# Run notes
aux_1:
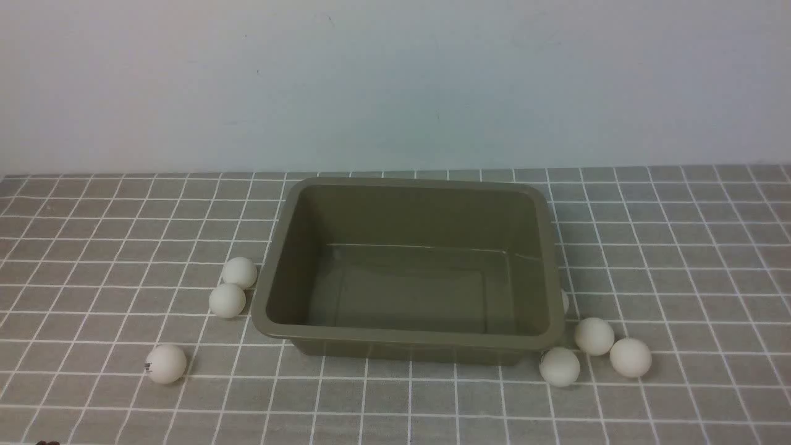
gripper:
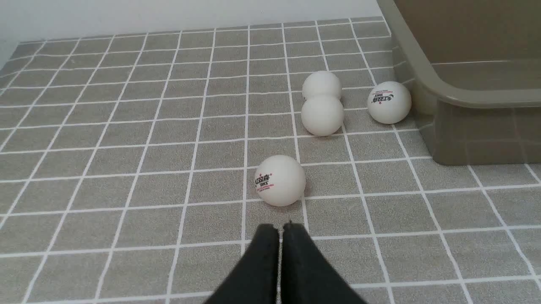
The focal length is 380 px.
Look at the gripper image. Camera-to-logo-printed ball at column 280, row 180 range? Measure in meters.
0.281 metres

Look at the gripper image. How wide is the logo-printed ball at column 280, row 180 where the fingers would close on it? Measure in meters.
0.039 metres

